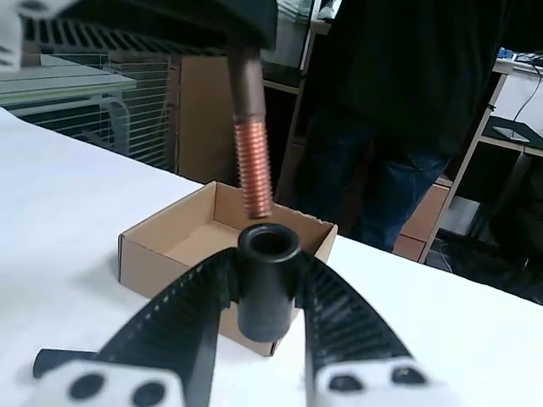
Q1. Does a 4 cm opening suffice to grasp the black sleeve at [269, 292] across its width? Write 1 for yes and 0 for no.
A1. 1

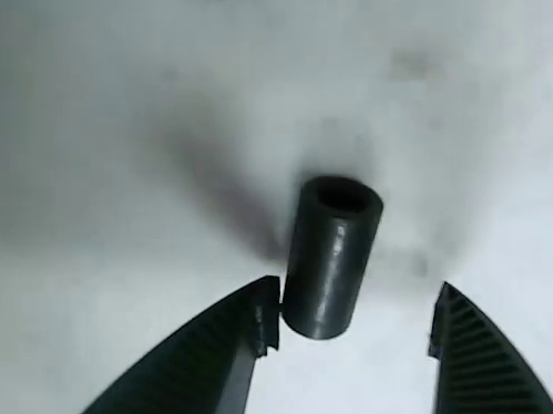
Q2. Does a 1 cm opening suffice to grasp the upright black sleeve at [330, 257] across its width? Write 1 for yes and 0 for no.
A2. 0

